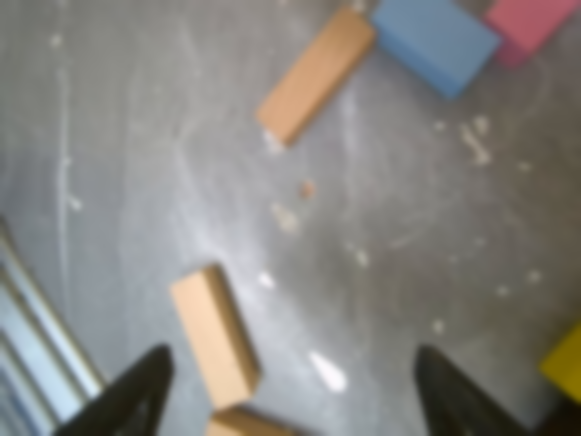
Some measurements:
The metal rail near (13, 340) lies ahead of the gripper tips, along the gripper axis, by 2.5 inches.
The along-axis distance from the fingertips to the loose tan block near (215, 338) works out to 1.6 inches.
